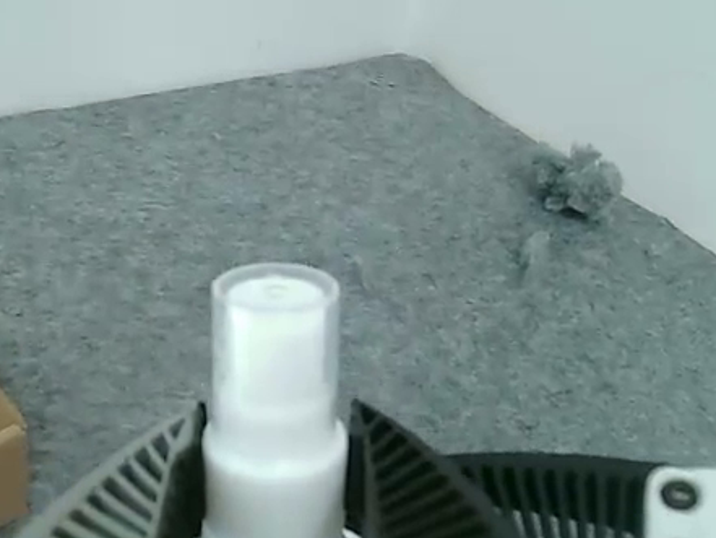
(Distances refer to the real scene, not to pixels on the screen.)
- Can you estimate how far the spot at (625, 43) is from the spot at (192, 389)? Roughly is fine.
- 49 centimetres.
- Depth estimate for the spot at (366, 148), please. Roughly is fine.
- 60 centimetres.
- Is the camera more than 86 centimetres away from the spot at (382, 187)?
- No.
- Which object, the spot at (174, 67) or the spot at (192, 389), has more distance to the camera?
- The spot at (174, 67).
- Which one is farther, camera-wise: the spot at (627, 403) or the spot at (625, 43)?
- The spot at (625, 43).
